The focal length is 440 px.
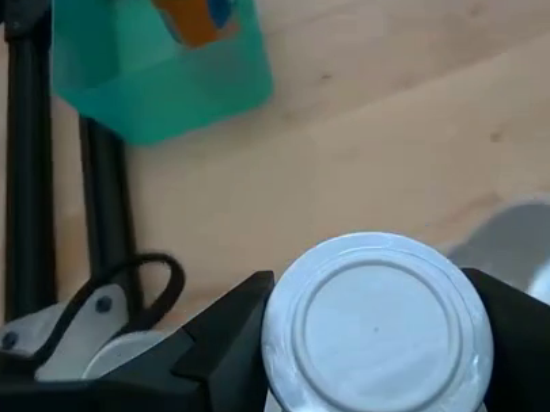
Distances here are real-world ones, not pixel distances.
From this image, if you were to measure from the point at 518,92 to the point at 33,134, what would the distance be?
326 millimetres

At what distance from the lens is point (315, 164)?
10.79 inches

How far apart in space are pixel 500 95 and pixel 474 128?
0.093 feet

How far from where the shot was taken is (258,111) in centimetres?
30.2

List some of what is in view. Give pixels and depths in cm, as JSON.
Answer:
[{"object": "white-lidded spice jar", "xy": [378, 332], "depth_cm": 8.0}]

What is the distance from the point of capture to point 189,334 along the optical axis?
0.071 meters

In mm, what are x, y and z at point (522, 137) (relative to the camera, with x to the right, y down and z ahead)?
(145, -40, 245)

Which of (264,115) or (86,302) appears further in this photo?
(264,115)

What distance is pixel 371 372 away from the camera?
0.077 m

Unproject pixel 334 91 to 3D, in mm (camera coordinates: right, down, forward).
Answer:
(40, -76, 291)

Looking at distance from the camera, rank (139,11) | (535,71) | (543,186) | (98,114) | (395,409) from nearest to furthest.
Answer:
(395,409), (543,186), (535,71), (98,114), (139,11)

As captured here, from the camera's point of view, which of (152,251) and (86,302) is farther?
(152,251)

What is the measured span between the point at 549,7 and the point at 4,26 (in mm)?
441

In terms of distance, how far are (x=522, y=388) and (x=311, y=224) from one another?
0.194 metres

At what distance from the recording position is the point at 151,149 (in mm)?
313

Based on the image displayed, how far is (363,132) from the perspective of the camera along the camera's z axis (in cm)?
27.4

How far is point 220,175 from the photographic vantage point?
28.9cm

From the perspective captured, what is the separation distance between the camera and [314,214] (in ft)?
0.857
